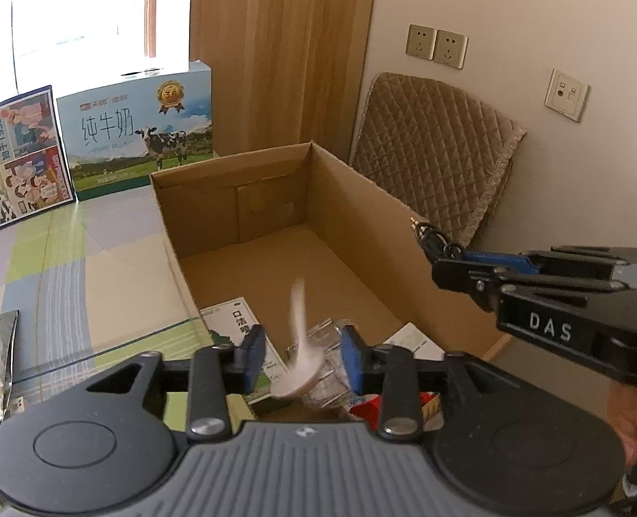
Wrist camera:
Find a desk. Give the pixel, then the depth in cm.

(104, 254), 38 cm

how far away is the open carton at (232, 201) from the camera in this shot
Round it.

Around 38 cm.

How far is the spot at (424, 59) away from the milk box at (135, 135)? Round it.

Around 65 cm.

